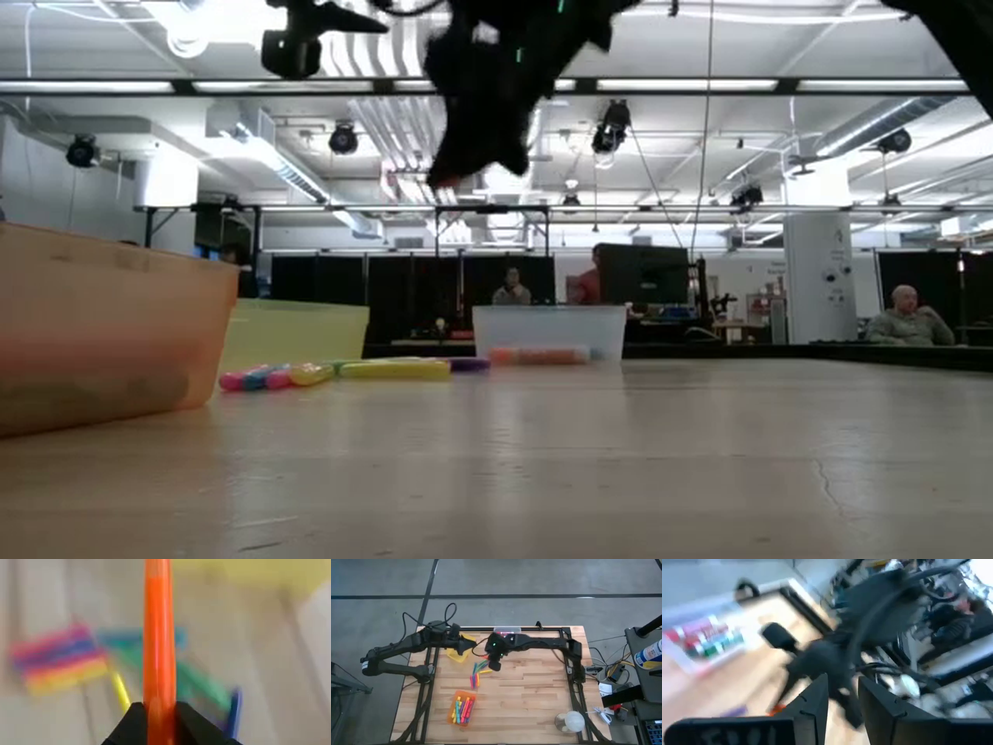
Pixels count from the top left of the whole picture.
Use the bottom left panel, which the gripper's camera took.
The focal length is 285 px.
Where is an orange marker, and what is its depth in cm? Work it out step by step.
Pixel: (158, 620)
Edge pixels: (143, 664), (175, 664)
Apparent size = 175 - 143 = 32 px
Real size ≈ 1.2 cm
Distance = focal length * real size / apparent size = 285 * 1.2 / 32 = 10.7 cm
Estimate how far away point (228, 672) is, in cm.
26.5
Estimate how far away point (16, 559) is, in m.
0.325
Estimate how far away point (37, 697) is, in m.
0.276
